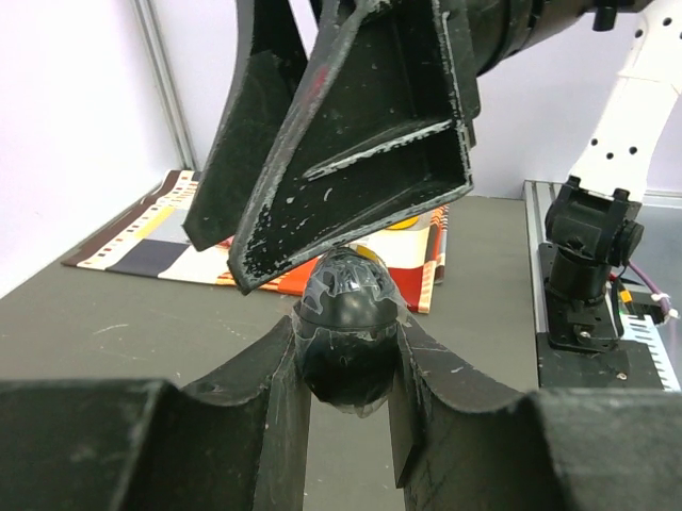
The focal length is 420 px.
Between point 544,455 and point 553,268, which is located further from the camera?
point 553,268

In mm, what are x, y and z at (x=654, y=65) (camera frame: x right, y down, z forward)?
(280, -173, 374)

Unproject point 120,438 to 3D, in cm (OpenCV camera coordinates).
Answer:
(-1.8, 1.4, 3.2)

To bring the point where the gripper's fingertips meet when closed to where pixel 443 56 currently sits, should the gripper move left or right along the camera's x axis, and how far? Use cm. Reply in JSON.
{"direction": "right", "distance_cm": 2.6}

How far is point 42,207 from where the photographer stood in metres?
0.658

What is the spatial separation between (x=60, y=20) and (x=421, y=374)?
83.0 cm

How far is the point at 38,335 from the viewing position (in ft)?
1.700

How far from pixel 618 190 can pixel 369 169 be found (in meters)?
0.383

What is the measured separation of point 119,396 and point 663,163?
86.2cm

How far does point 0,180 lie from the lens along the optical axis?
0.595 meters

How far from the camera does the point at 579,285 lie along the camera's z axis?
1.575 feet

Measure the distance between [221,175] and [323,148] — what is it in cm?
6.1

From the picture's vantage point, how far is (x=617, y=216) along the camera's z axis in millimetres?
407

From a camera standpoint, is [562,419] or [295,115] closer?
[562,419]

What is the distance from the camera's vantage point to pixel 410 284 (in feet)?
1.791

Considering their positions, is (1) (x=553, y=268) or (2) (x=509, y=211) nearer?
(1) (x=553, y=268)

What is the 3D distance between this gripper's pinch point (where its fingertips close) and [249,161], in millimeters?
72

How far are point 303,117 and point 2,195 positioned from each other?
692 mm

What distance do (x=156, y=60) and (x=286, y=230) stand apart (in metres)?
0.884

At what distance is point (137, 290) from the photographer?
1.903 ft

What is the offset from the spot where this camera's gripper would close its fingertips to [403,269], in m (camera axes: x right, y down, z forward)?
(0.077, 0.000, 0.427)

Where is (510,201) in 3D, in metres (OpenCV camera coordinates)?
(0.286, -0.095, 0.723)

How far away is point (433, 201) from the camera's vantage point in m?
0.135

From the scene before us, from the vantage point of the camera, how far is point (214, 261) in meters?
0.621

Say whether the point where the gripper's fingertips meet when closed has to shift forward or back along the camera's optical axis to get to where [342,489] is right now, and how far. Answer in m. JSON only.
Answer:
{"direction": "forward", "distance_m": 0.201}

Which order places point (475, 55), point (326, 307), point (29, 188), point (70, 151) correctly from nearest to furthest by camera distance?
point (326, 307) → point (475, 55) → point (29, 188) → point (70, 151)

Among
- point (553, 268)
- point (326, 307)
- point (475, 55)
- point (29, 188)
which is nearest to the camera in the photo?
point (326, 307)
